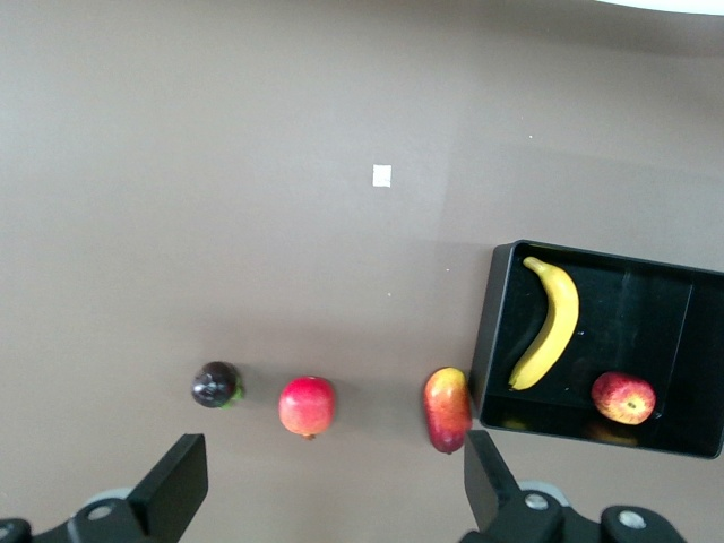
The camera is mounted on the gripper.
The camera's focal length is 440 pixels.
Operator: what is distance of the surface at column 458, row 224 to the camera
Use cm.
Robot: 62.3
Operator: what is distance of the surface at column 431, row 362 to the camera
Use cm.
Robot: 64.9
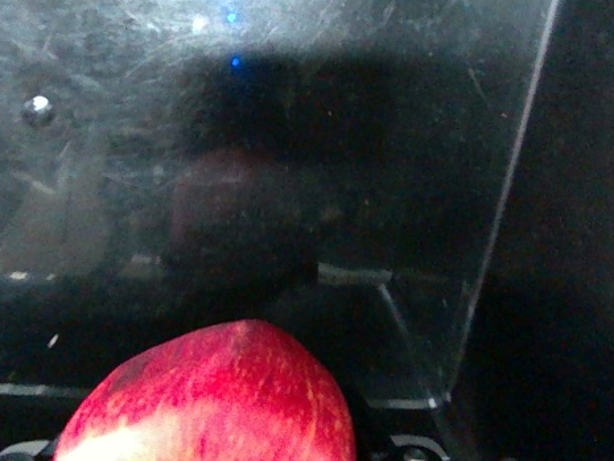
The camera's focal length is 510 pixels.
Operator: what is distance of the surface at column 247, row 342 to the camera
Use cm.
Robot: 11.9
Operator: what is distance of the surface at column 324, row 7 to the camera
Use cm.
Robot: 14.0
